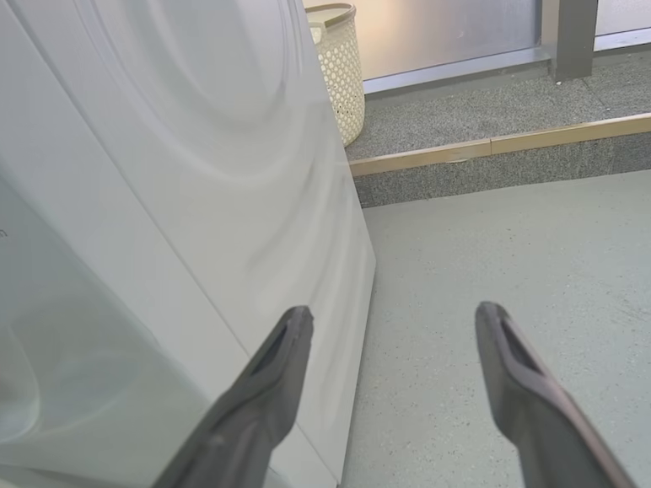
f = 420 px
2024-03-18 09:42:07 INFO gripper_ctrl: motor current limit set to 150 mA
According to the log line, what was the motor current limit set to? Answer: The motor current limit was set to 150 mA.
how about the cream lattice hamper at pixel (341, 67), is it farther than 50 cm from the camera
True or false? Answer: true
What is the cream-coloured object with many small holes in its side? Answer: It is a basket, partly hidden behind the white appliance.
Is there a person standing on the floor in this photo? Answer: No, nobody is there.
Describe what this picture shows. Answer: Two dark gripper fingers reach over a pale grey floor beside a large white machine, with a cream basket on a raised grey ledge behind it.
